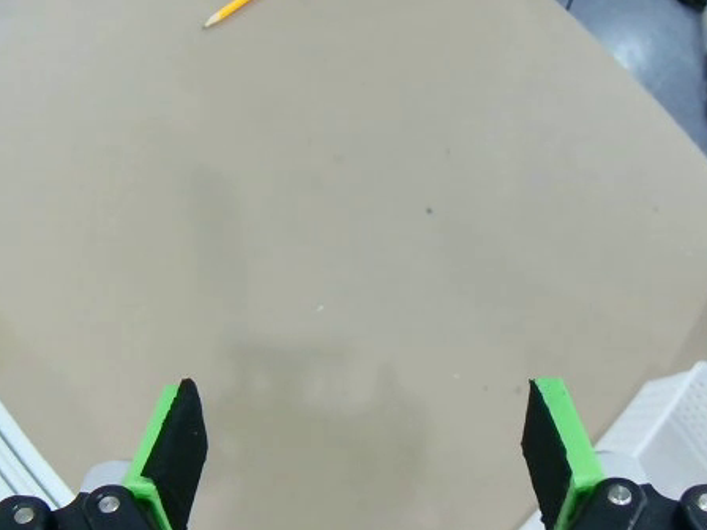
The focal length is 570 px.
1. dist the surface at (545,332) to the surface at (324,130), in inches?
9.2 inches or so.
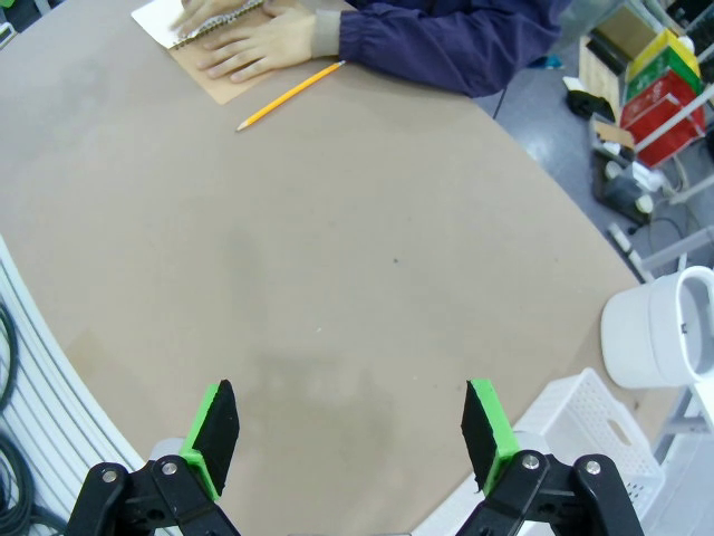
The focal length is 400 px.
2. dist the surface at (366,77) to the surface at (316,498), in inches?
20.0 inches or so.
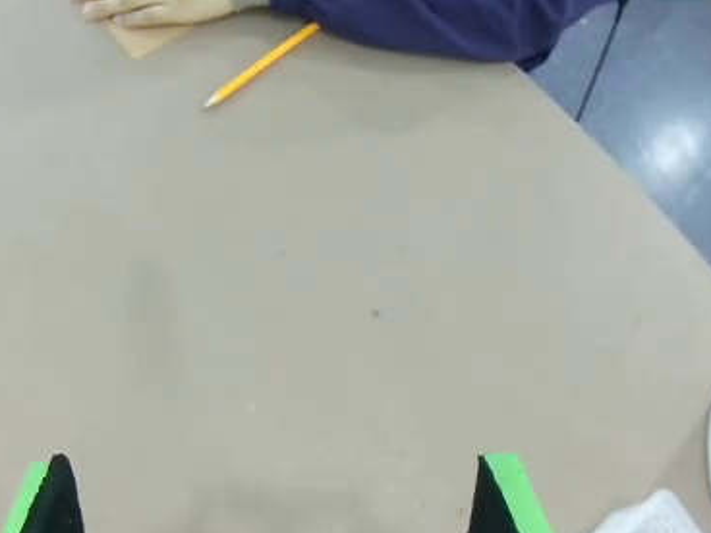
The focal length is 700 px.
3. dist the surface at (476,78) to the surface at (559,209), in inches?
5.4 inches or so.
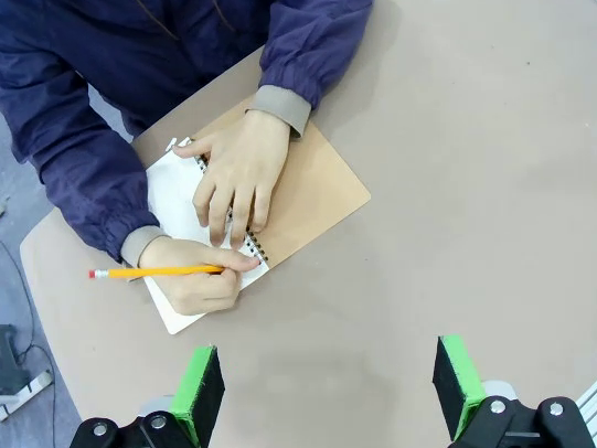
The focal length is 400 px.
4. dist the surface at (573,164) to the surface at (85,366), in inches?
26.2 inches or so.
